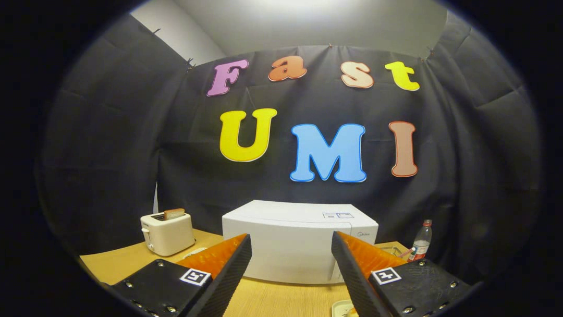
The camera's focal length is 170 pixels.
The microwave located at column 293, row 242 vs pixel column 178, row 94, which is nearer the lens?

the microwave located at column 293, row 242

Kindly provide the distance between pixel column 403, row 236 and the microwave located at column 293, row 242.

62.2 cm

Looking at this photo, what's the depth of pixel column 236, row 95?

90.9 cm

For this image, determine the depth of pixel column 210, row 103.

93.4 cm

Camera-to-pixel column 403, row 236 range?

57.4 cm

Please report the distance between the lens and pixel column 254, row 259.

37.4 cm

